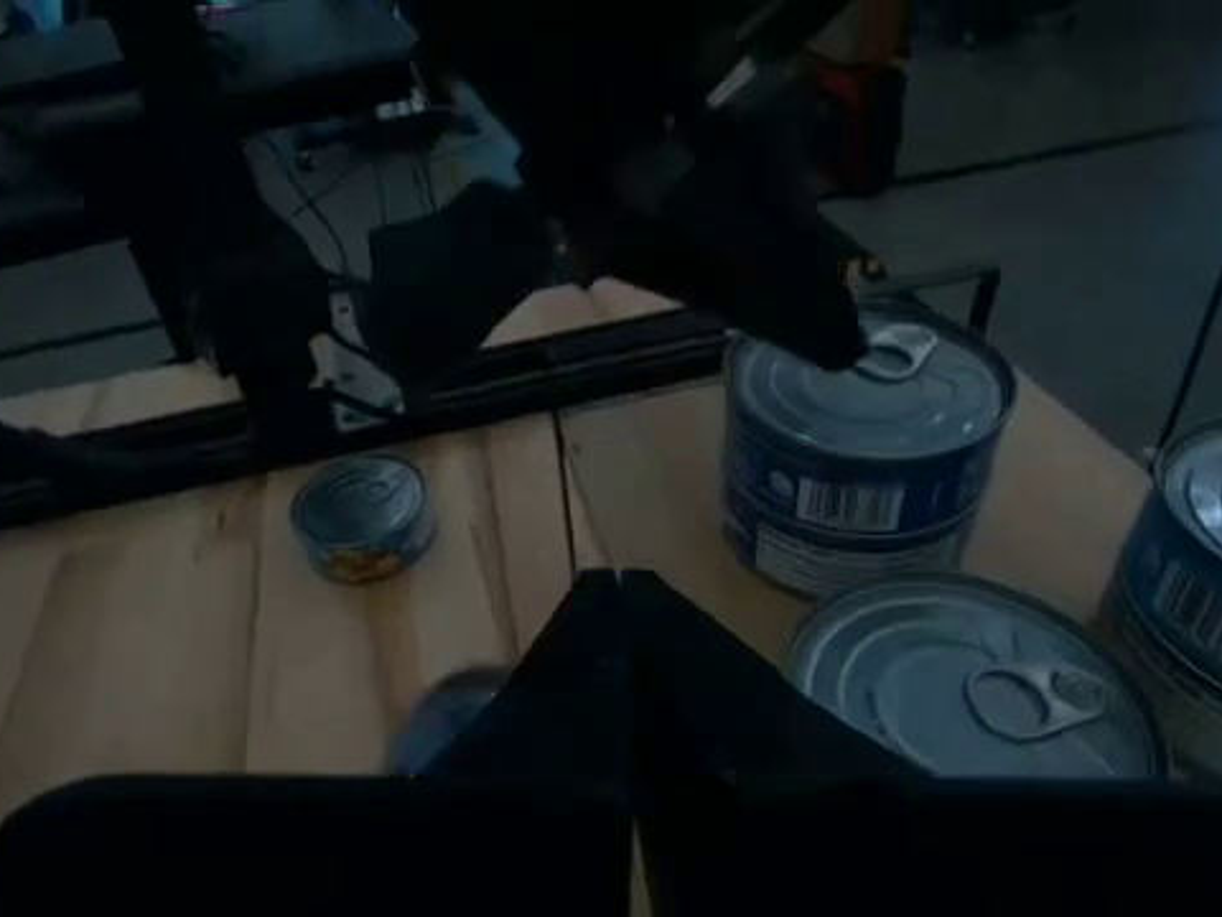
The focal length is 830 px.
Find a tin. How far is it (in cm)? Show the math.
Pixel: (365, 523)
Endpoints: (298, 536), (426, 501)
Size in the image = √((426 − 298)² + (536 − 501)²) = 133 px
True size ≈ 7.9 cm
Depth = focal length × true size / size in the image = 830 × 7.9 / 133 = 49.3 cm
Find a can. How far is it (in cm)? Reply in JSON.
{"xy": [935, 658], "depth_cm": 21.1}
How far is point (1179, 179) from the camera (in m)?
2.525
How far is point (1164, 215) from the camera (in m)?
2.358
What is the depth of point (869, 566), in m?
0.287
